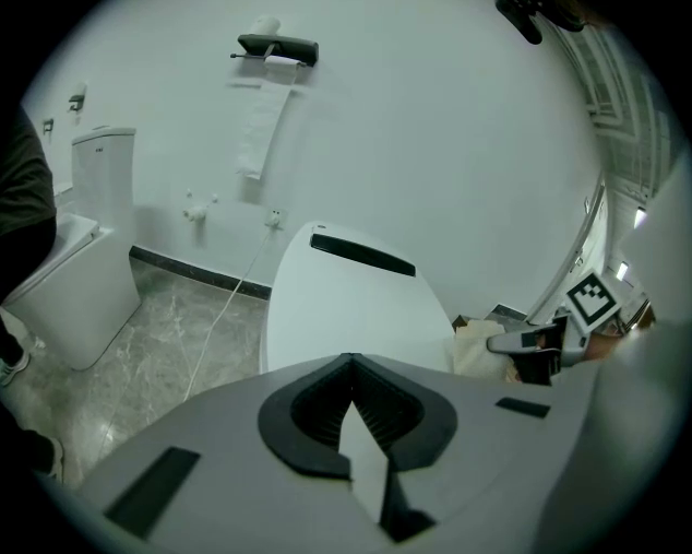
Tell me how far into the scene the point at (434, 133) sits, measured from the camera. 46.8 cm
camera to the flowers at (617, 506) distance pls I can't spot any flowers.
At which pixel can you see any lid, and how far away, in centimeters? (347, 315), 25.6 cm
